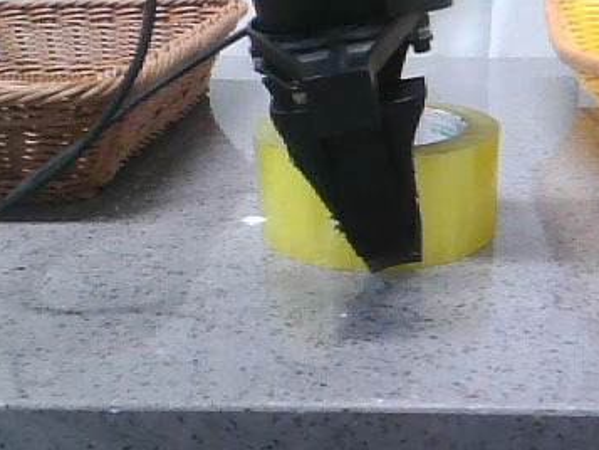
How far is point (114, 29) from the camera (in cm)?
66.8
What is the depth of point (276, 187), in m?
0.343
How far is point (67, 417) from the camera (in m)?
0.253
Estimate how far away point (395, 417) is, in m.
0.251
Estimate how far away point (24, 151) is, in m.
0.385
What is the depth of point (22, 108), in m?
0.359
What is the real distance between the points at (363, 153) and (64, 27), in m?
0.479
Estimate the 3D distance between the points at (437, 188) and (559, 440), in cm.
12.3
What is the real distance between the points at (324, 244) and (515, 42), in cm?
55.6
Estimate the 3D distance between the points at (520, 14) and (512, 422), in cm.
65.1
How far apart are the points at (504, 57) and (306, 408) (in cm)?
65.3
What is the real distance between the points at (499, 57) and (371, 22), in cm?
57.9
